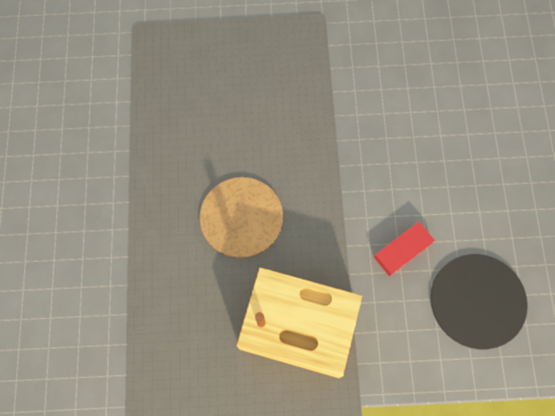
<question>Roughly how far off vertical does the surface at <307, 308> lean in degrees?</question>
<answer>Approx. 90°.</answer>
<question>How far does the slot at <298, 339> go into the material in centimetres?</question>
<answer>Approx. 1.9 centimetres.</answer>
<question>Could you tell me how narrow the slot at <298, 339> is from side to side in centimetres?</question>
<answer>Approx. 1.4 centimetres.</answer>
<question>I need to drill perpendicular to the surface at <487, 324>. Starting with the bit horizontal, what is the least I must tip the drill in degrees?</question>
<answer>Approx. 90°.</answer>
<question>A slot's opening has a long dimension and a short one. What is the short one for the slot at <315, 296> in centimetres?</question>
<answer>Approx. 1.3 centimetres.</answer>
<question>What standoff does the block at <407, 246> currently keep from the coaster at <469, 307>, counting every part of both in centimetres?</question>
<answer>Approx. 2.5 centimetres.</answer>
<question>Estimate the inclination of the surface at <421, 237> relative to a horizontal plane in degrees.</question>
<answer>Approx. 0°.</answer>
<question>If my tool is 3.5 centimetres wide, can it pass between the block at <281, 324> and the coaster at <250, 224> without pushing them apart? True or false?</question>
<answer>False.</answer>
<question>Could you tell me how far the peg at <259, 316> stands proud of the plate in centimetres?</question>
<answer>Approx. 4.4 centimetres.</answer>
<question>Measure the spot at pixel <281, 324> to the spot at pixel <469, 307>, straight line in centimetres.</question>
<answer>Approx. 19.0 centimetres.</answer>
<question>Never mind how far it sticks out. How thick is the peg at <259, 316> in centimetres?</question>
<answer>Approx. 0.8 centimetres.</answer>
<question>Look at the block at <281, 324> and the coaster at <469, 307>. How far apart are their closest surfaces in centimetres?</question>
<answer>Approx. 7.3 centimetres.</answer>
